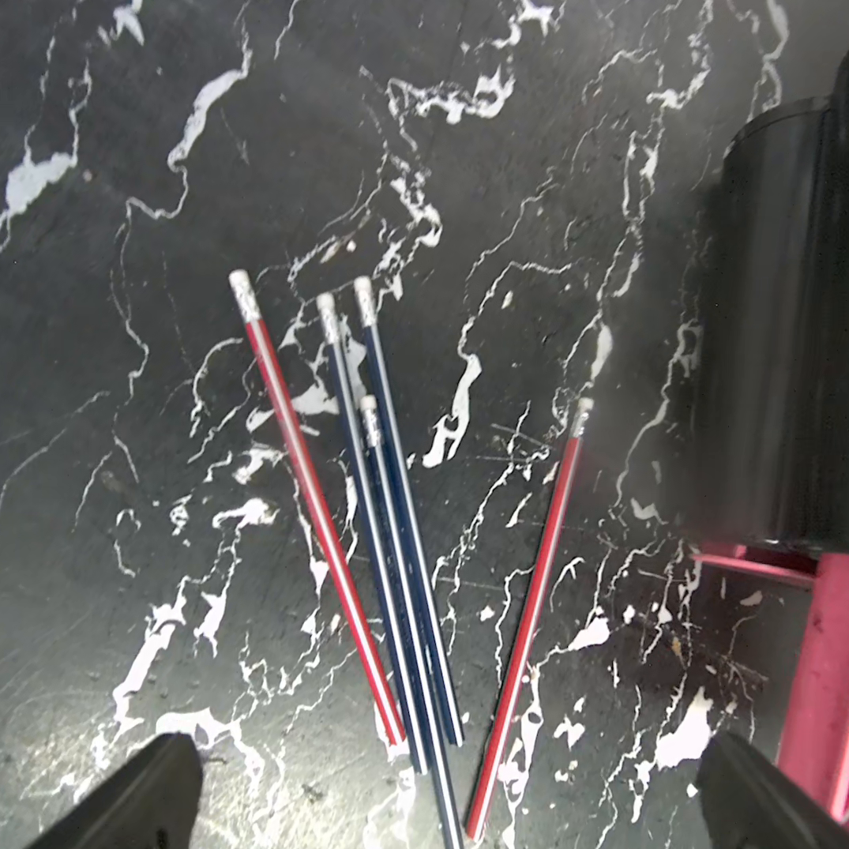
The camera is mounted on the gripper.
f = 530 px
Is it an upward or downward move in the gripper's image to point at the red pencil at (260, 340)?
up
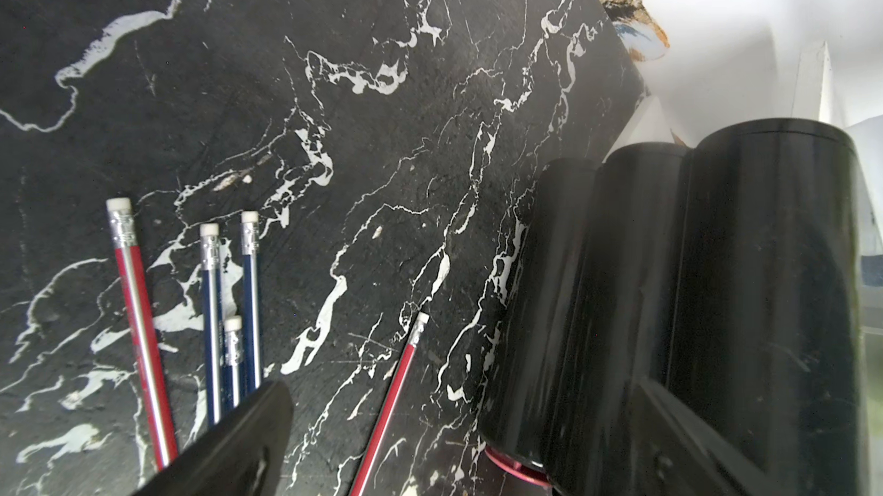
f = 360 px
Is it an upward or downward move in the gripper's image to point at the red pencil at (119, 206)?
up
